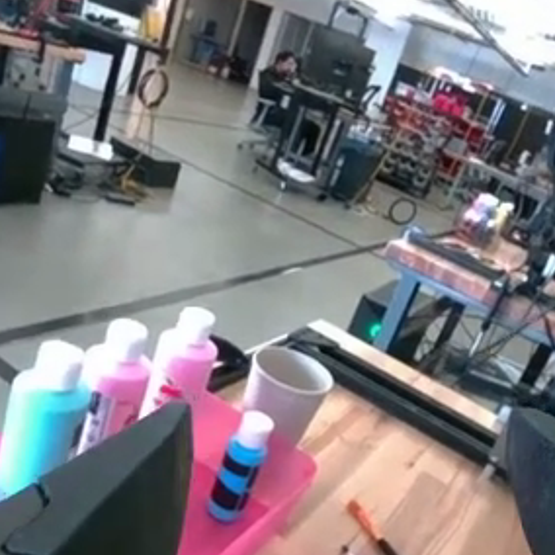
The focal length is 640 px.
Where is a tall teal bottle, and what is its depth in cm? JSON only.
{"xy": [45, 407], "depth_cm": 39.4}
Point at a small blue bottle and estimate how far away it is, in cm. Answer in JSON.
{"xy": [245, 448], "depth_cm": 52.8}
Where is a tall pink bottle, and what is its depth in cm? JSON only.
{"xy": [184, 356], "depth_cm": 51.4}
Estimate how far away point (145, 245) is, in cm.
366.6
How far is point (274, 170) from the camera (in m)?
5.76
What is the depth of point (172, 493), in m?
0.09
